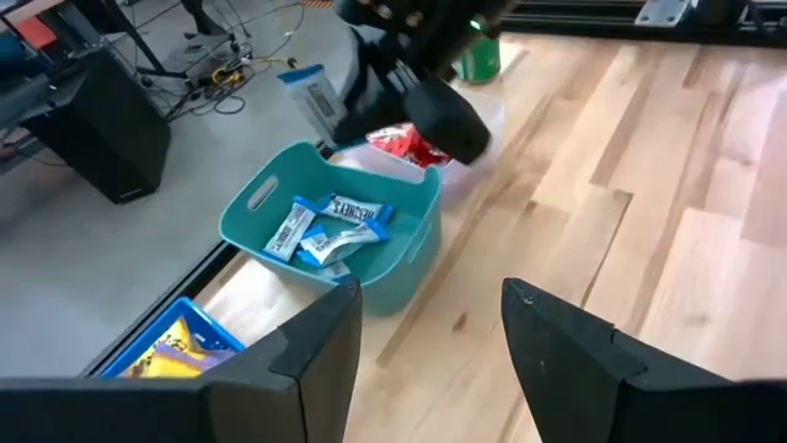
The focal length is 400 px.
If each half of the frame held a separate inventory, which half's inventory, right or left, would be missing the blue bin @ 214,339?
Answer:
right
When adding a border on one side to centre the blue bin @ 214,339, which side gets the border, right or left?
Answer:
left
